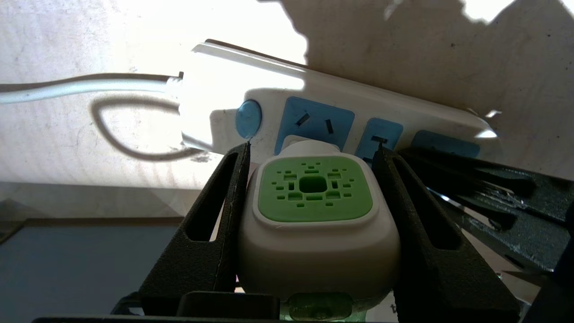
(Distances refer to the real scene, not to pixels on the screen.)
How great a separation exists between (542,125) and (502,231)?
0.10m

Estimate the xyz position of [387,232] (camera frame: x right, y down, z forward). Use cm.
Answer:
(2.7, 1.8, 7.9)

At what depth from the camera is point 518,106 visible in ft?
0.54

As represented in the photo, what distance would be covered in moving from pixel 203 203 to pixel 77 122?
0.16 metres

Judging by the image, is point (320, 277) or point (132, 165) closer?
point (320, 277)

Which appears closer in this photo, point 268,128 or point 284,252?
point 284,252

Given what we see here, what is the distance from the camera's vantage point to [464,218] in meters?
0.13

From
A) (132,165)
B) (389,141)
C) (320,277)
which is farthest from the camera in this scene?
(132,165)

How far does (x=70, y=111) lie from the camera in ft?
0.62

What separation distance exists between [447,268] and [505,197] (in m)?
0.07

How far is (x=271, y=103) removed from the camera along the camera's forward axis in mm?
141

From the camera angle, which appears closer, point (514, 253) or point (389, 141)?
point (514, 253)

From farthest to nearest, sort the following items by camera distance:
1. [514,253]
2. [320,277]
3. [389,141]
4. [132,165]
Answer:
[132,165]
[389,141]
[514,253]
[320,277]

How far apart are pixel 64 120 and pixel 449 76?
24.1 cm

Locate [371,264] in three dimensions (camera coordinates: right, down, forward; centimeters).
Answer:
(2.2, 2.5, 7.5)

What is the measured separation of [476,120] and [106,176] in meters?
0.24

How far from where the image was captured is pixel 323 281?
75 millimetres

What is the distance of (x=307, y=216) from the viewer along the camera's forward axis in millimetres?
80

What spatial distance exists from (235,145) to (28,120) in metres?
0.16

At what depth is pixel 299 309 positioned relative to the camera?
0.250 ft

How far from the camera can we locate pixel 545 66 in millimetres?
151

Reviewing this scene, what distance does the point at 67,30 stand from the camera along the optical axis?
163 millimetres

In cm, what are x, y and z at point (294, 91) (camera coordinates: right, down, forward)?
(0.3, -3.5, 13.7)
